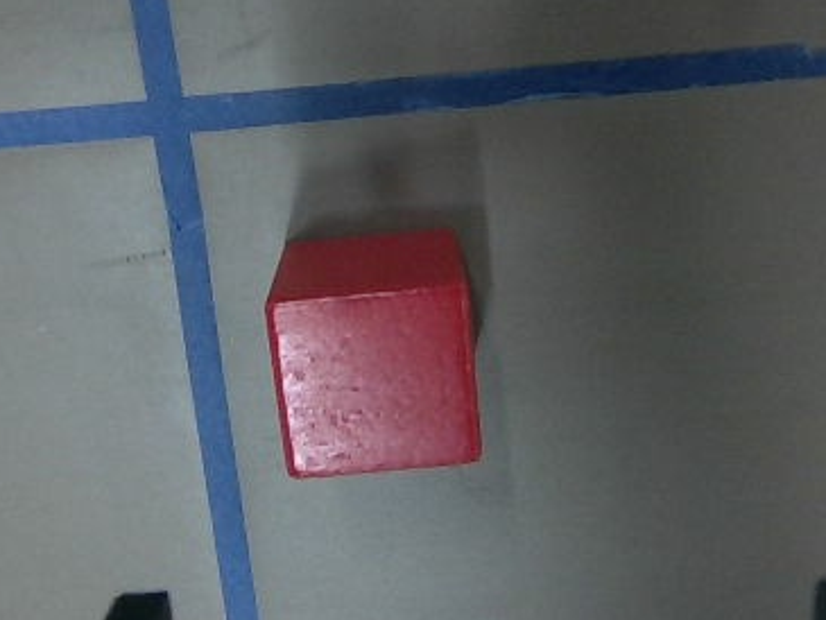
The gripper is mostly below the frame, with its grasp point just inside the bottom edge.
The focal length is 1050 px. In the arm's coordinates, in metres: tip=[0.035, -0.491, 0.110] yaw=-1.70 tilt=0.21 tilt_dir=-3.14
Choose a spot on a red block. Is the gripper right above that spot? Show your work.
Red block: at (370, 313)
Spot straight below the gripper: (452, 396)
Error right in the picture ≈ -0.017 m
Error up in the picture ≈ 0.021 m
Picture right, in the arm's axes = (cos(yaw), sin(yaw)) = (cos(-1.70), sin(-1.70)) = (-0.129, -0.992)
Picture up, in the arm's axes = (-sin(yaw), cos(yaw)) = (0.992, -0.129)
Move = error right × picture right + error up × picture up = -0.017 × (-0.129, -0.992) + 0.021 × (0.992, -0.129) = (0.023, 0.014) m
Target = tip + move = (0.035, -0.491) + (0.023, 0.014) = (0.058, -0.477) m
Distance to move = √(0.023² + 0.014²) = 0.027 m
Lined up (within 0.02 m)? 0.027 ≥ 0.02, so no
